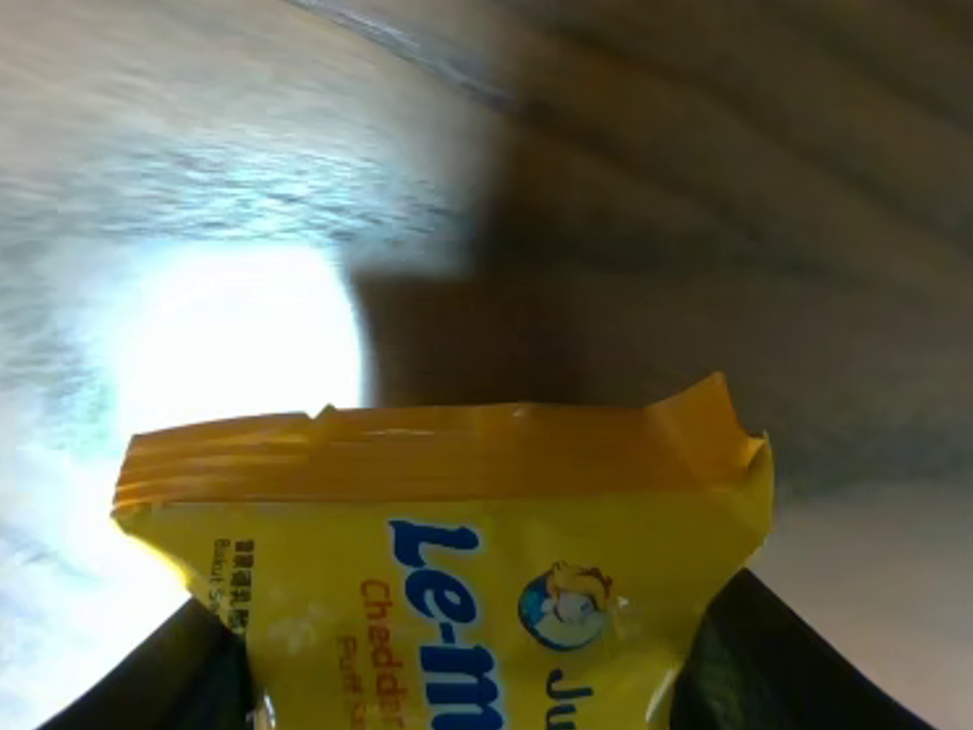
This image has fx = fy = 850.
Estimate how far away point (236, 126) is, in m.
0.099
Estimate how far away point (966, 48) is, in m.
0.089
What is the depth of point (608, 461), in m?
0.079
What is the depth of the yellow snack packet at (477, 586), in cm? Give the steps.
Actual size ~ 4.7 cm
Endpoints: (210, 609), (739, 565)
Size in the image = sqrt((739 - 210)**2 + (609 - 565)**2) = 531 px
Distance = focal length * actual size / size in the image = 850 * 4.7 / 531 = 7.5 cm
